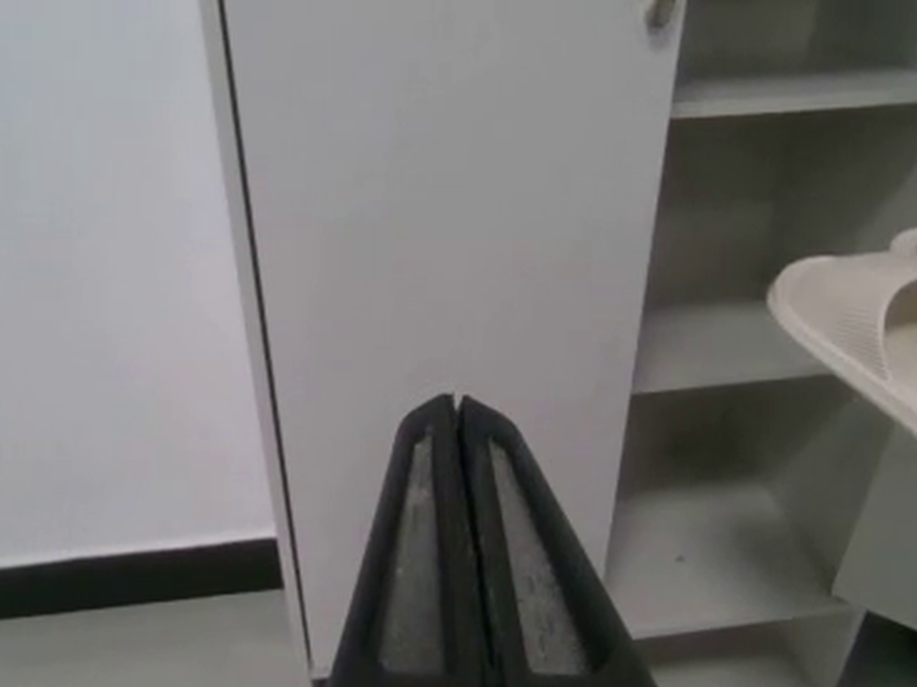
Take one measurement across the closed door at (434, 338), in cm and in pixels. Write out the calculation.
Real span: about 21.6 cm
Endpoints: (266, 338), (638, 338)
Apparent span = 638 - 266 = 372 px
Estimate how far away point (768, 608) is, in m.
0.646
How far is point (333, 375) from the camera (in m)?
0.462
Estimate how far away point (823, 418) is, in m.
0.643
